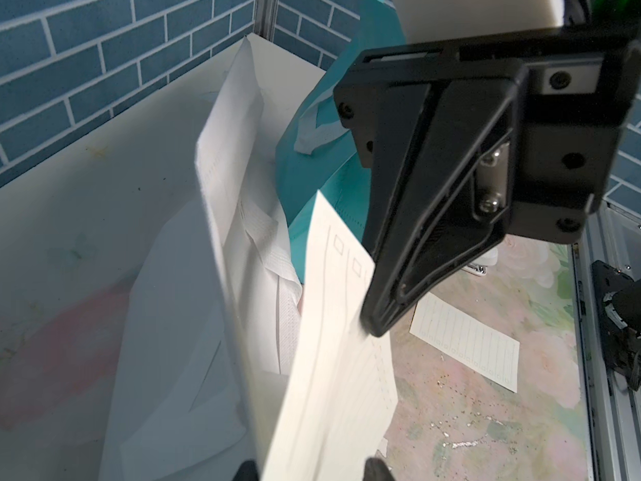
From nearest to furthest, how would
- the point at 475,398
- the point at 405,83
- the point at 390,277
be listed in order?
the point at 390,277 → the point at 405,83 → the point at 475,398

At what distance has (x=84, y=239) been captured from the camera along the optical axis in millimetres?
362

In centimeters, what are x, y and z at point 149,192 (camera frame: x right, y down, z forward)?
(-21.0, -5.3, 42.0)

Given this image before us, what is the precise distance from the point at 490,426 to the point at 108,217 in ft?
1.552

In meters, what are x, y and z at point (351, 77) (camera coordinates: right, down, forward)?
(0.013, -0.063, 0.150)

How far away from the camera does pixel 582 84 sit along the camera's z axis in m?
0.117

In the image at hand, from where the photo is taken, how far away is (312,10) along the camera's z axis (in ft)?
2.417

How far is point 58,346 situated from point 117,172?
21.0 cm

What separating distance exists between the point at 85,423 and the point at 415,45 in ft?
1.104

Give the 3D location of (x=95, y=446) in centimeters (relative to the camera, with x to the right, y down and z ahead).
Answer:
(-18.1, 15.5, 26.0)

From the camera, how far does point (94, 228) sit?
373 mm

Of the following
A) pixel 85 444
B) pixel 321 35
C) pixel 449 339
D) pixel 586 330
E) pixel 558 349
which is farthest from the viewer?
pixel 321 35

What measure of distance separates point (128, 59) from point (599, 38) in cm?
54.8

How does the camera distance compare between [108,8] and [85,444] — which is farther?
[108,8]

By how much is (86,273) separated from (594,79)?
1.318ft

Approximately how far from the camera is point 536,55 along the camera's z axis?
4.83 inches

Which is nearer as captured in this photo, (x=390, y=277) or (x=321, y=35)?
(x=390, y=277)

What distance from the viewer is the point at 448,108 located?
0.393 ft

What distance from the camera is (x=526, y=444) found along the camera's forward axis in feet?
1.189

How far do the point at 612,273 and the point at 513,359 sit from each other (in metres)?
0.286

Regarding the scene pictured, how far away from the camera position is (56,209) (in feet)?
1.225

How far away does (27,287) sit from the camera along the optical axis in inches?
12.51
